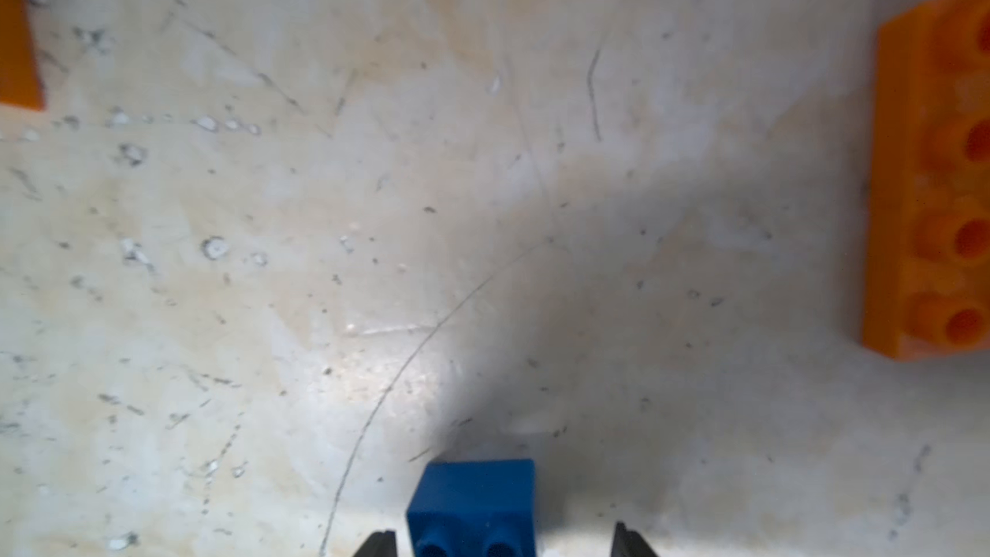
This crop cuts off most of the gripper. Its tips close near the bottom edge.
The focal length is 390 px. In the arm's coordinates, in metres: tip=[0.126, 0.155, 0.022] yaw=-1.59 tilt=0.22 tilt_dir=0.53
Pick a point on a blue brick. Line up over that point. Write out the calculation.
Blue brick: pixel (475, 543)
Going straight down, the gripper lands at: (492, 554)
Offset right in the image ≈ -0.003 m
Offset up in the image ≈ 0.009 m
Image right, in the arm's axes = (cos(yaw), sin(yaw)) = (cos(-1.59), sin(-1.59)) = (-0.019, -1.000)
Image up, in the arm's axes = (-sin(yaw), cos(yaw)) = (1.000, -0.019)
Move = offset right × image right + offset up × image up = -0.003 × (-0.019, -1.000) + 0.009 × (1.000, -0.019) = (0.009, 0.003) m
Target = tip + move = (0.126, 0.155) + (0.009, 0.003) = (0.135, 0.158) m
Length of the move = √(0.009² + 0.003²) = 0.009 m
Lined up before moving (within 0.02 m)? 0.009 < 0.02, so yes
